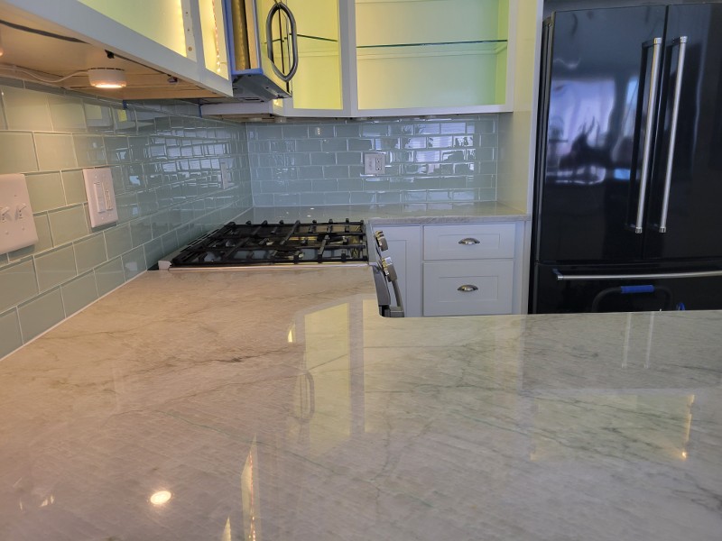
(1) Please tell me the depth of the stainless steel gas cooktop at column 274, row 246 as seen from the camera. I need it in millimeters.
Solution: Roughly 1964mm.
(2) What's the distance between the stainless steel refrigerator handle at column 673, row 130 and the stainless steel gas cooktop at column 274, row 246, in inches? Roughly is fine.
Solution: Close to 58in.
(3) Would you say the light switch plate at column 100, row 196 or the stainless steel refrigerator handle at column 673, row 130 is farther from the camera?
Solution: The stainless steel refrigerator handle, by depth.
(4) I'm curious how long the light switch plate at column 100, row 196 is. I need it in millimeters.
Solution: It's about 138mm long.
